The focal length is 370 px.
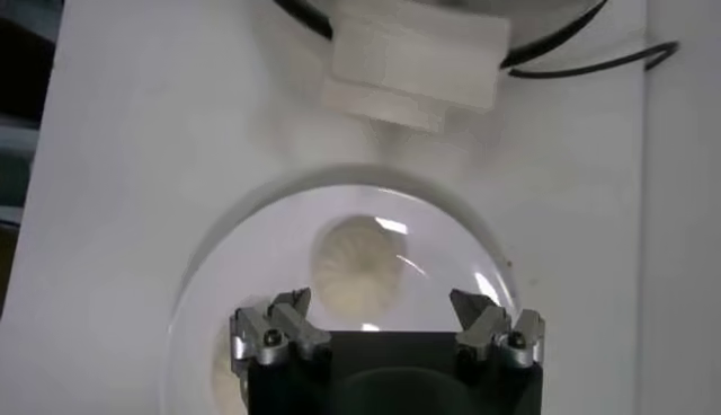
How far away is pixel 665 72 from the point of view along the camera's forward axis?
410 millimetres

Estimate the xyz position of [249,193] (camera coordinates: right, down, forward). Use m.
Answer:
(-0.104, -0.014, 0.334)

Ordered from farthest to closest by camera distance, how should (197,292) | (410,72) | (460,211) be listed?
1. (460,211)
2. (197,292)
3. (410,72)

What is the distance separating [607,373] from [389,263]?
25.5 cm

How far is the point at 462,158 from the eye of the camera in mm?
368

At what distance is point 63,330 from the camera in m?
0.303

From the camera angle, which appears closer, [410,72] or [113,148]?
[410,72]

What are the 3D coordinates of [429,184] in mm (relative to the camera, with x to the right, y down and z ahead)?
(63, -24, 360)

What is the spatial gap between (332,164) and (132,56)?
0.204 m

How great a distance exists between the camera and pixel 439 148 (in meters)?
0.365

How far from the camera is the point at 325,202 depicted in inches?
12.71

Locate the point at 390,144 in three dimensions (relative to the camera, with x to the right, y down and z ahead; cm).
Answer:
(2.5, -6.2, 35.8)

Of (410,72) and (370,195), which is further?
(370,195)

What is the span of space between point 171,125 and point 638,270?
0.486 metres

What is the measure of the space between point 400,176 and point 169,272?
0.737 feet

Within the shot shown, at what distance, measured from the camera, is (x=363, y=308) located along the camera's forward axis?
33.6 centimetres

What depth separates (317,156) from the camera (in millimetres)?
346

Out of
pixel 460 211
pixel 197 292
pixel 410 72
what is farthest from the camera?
pixel 460 211

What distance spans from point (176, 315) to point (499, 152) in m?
0.334

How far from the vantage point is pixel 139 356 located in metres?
0.309

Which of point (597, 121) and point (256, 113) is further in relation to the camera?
point (597, 121)

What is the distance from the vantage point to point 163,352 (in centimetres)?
31.0

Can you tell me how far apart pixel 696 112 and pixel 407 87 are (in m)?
0.431
